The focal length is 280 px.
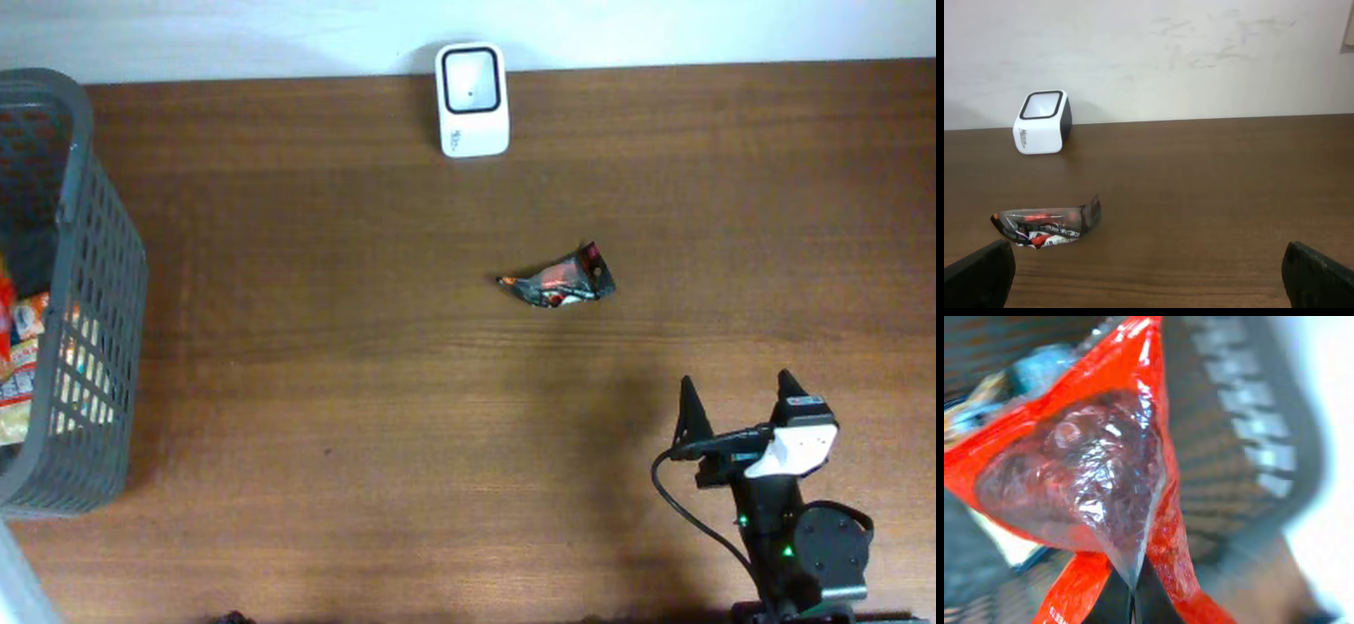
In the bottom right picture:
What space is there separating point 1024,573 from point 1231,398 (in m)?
0.33

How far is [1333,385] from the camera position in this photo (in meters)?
0.39

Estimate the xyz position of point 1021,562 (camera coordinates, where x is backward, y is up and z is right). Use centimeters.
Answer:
(-34.2, -11.6, -16.1)

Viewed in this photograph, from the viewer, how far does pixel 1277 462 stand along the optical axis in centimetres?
29.5

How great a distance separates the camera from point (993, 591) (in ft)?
1.04

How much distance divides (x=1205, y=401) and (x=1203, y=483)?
106 millimetres

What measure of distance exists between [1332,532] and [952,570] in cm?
60.0

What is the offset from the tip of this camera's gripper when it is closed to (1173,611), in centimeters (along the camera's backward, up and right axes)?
(3.6, 0.4, 1.1)

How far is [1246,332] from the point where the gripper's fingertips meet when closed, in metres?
0.26

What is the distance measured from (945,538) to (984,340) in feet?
0.74

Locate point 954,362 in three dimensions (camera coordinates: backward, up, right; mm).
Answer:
(-259, 105, -189)

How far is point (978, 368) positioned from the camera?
0.928 ft

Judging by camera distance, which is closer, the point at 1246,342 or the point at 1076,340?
the point at 1246,342

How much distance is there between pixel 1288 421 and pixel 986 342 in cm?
30.5

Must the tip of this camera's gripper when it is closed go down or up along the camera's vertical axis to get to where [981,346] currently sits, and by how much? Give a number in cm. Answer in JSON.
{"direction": "up", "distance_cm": 15.2}

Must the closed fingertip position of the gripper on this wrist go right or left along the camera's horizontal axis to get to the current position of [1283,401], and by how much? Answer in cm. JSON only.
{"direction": "right", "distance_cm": 13.8}

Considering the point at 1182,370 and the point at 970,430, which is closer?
the point at 970,430

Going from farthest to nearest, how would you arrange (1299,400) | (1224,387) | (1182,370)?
(1182,370)
(1224,387)
(1299,400)

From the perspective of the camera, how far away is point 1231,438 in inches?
13.06

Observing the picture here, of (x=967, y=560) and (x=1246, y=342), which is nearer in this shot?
(x=1246, y=342)

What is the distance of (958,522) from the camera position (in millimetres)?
318

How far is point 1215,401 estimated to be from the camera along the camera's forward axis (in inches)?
13.05

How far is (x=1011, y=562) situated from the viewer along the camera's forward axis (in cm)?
33.7

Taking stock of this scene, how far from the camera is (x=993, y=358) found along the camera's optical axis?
280 millimetres

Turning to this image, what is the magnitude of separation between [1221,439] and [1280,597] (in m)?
0.40

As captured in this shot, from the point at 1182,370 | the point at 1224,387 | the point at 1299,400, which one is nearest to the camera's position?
the point at 1299,400

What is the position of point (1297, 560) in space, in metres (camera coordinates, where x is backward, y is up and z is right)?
(-0.596, -0.190, 0.312)
